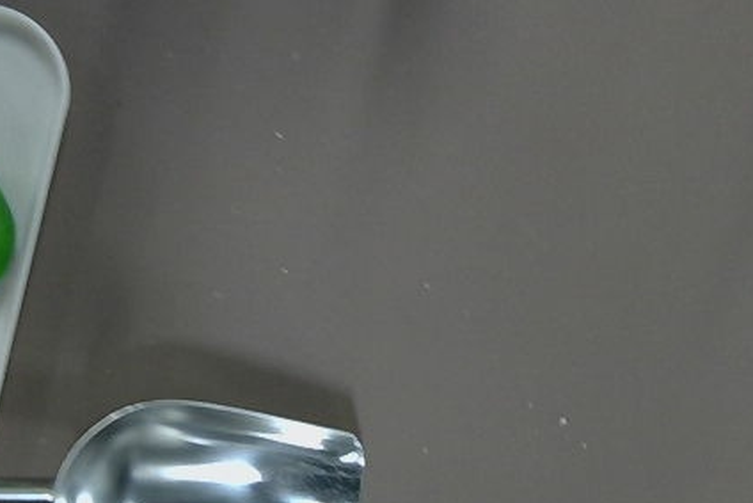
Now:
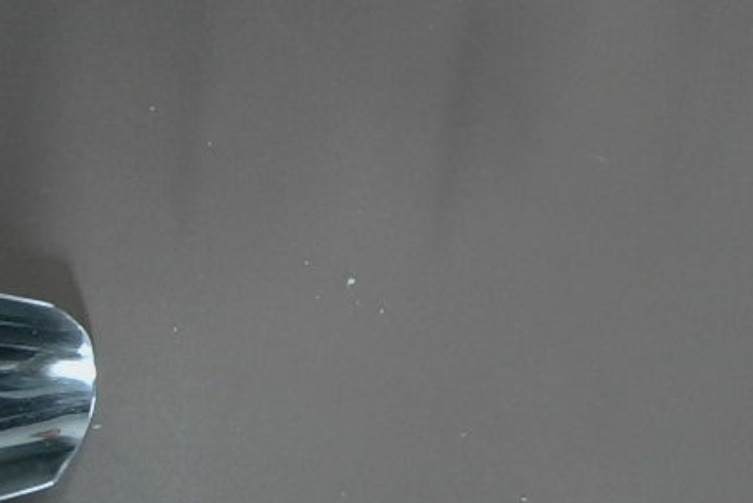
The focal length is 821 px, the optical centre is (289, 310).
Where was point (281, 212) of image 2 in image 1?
[514, 365]
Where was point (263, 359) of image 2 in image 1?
[490, 477]
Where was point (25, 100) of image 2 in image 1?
[332, 275]
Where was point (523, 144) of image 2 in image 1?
[702, 321]
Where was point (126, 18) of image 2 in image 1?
[413, 218]
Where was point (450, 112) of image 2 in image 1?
[649, 295]
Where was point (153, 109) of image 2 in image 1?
[426, 285]
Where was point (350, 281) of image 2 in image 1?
[563, 421]
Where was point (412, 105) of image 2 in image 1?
[621, 289]
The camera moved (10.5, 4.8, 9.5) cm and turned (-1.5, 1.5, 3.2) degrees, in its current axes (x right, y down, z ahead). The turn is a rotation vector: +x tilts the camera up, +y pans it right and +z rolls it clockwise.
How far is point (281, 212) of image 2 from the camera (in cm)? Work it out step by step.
In image 1: (514, 365)
Lens distortion: small
Corrected for the turn = (514, 365) rotated by (1.5, -1.5, -3.2) degrees = (493, 331)
Shift in x = 493 − 281 = 212 px
Pixels from centre = 493 − 289 = 204 px
Depth = (focal length × move right − pixels from centre × move ahead) / shift = (821 × 10.5 − 204 × 9.5) / 212 = (8620.5 − 1938) / 212 = 6682.5 / 212 = 31.5 cm
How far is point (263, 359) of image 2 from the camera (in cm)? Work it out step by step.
In image 1: (490, 477)
Lens distortion: small
Corrected for the turn = (490, 477) rotated by (1.5, -1.5, -3.2) degrees = (475, 443)
Shift in x = 475 − 263 = 212 px
Pixels from centre = 475 − 289 = 186 px
Depth = (focal length × move right − pixels from centre × move ahead) / shift = (821 × 10.5 − 186 × 9.5) / 212 = (8620.5 − 1767) / 212 = 6853.5 / 212 = 32.3 cm
